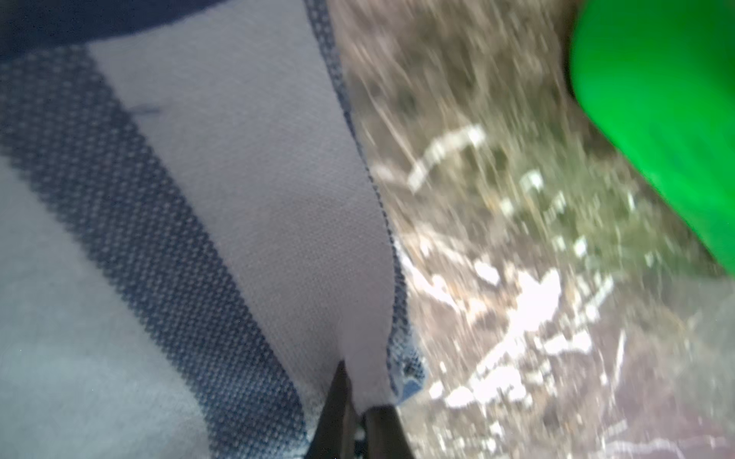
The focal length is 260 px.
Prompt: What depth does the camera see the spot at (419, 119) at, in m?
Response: approx. 0.110 m

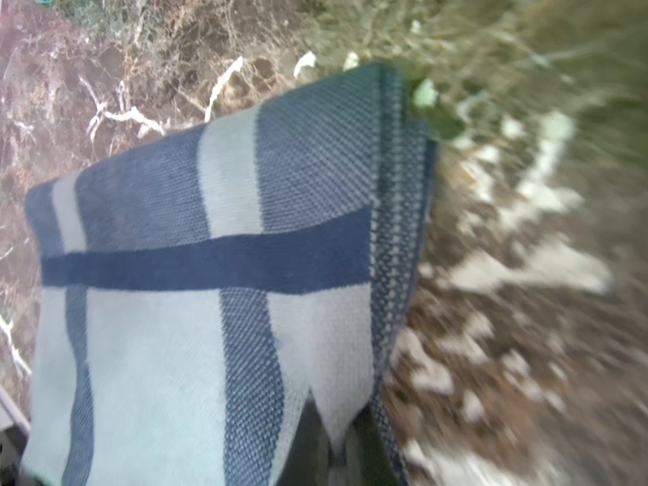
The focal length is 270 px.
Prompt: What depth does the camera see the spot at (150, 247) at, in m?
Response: approx. 0.142 m

